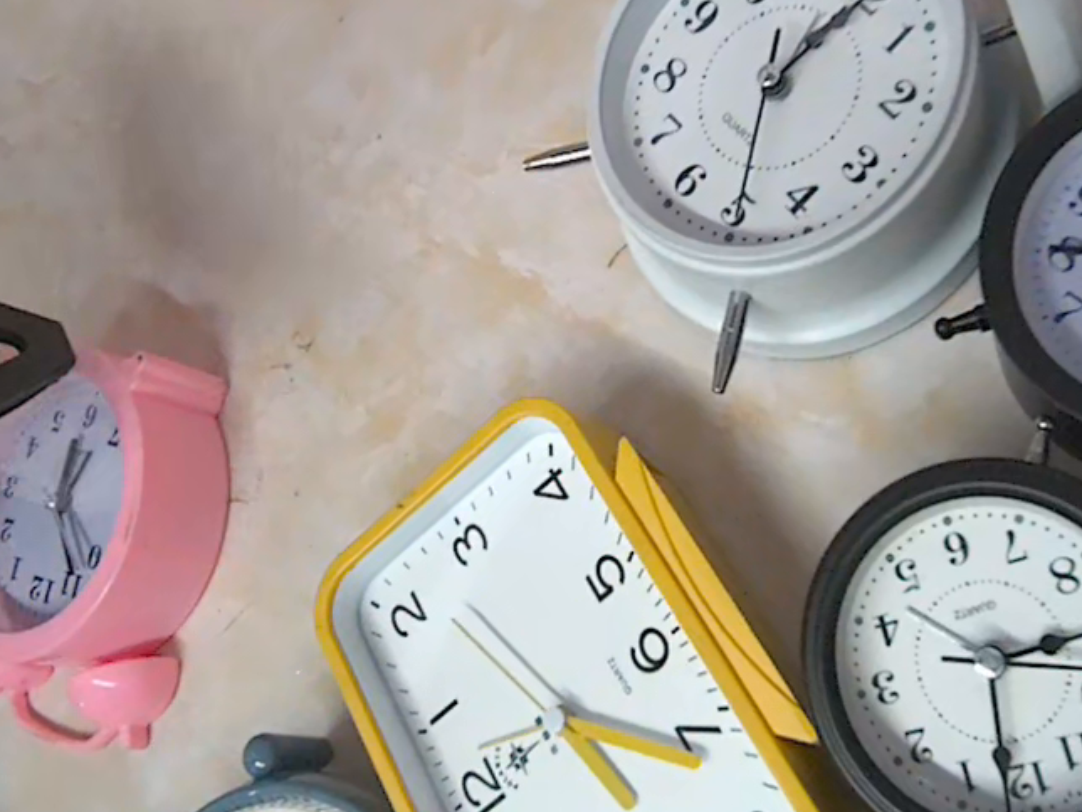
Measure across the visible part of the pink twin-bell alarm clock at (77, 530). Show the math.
Real size: about 13.8 cm
Edge pixels: (53, 742), (99, 351)
Size in pixels = sqrt((99 - 53)^2 + (742 - 351)^2) = 394 px
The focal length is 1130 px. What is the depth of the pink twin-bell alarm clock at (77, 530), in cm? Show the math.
Depth = focal length * real size / size in pixels = 1130 * 13.8 / 394 = 39.6 cm
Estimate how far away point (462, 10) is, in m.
0.41
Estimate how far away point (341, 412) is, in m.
0.39
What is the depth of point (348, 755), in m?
0.36
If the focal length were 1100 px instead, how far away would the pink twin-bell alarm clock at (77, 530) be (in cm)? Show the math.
Depth = focal length * real size / size in pixels = 1100 * 13.8 / 394 = 38.5 cm
